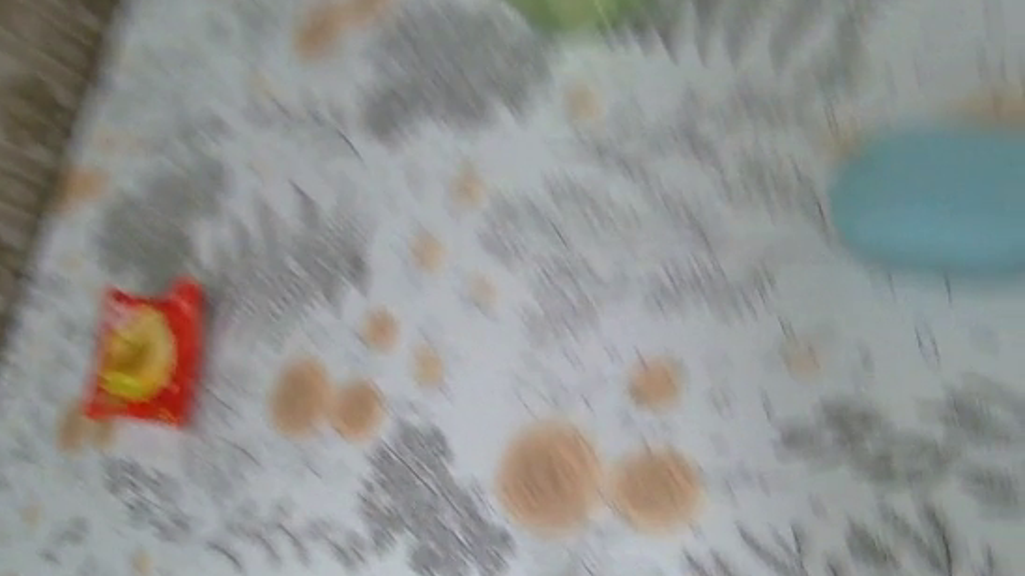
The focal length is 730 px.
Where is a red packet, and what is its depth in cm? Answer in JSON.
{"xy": [150, 335], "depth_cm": 43.6}
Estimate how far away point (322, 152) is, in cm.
41.6
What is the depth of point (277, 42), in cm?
47.6
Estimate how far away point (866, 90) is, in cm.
24.9
